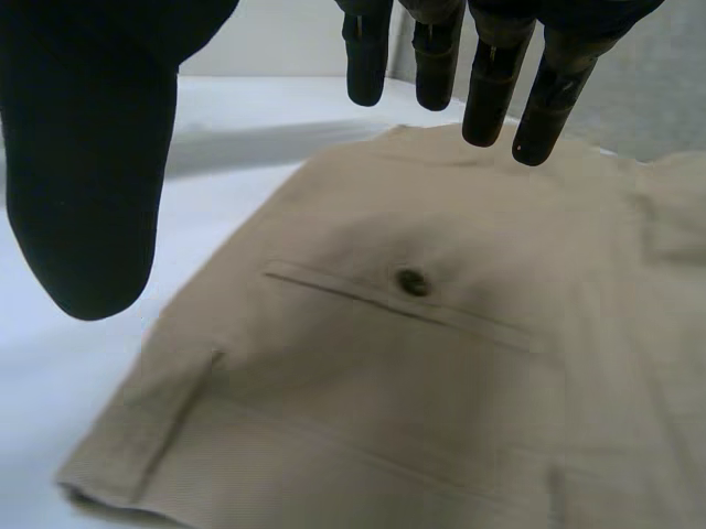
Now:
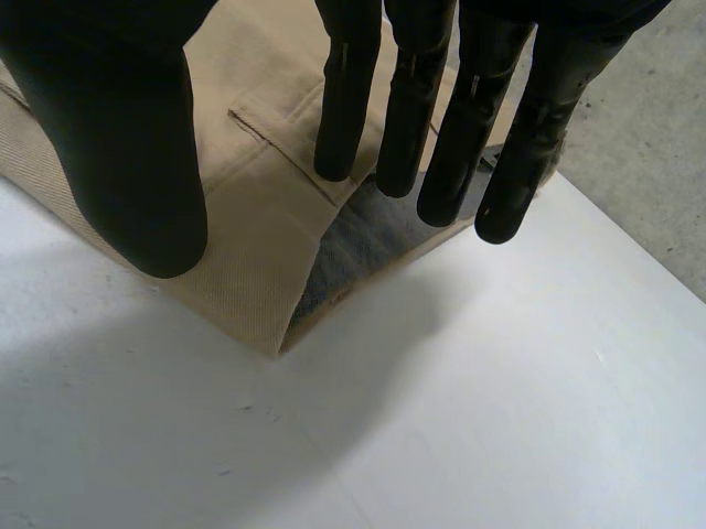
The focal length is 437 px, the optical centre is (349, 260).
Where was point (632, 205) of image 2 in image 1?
out of view
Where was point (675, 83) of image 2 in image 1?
out of view
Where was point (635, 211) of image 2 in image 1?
out of view
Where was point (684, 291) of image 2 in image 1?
out of view
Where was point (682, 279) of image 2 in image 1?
out of view
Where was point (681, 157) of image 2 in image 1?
out of view
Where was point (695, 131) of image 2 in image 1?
out of view
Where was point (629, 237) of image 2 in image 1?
out of view
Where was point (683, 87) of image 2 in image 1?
out of view
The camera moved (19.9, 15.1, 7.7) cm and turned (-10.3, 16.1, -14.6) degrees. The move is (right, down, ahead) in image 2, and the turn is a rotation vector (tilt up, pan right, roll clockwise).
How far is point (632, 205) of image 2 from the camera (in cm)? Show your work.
Match in image 1: out of view, so can't triangulate
Estimated depth ≈ 51.6 cm
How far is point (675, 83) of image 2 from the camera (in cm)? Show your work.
Match in image 1: out of view, so can't triangulate
Estimated depth ≈ 47.0 cm
